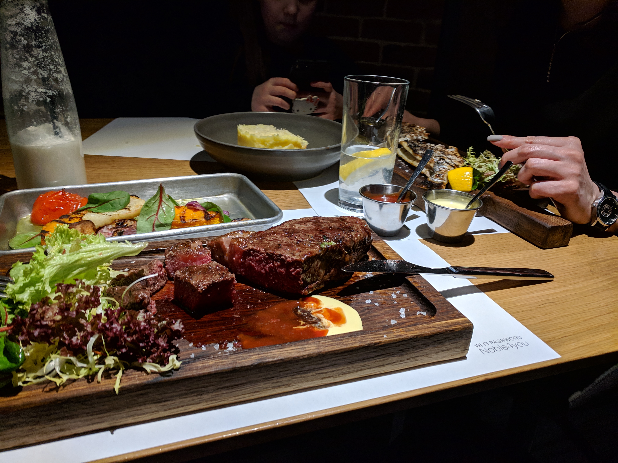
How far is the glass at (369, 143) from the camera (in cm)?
55.5
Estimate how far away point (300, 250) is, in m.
0.374
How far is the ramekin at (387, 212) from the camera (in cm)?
50.7
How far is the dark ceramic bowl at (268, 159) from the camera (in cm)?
68.6
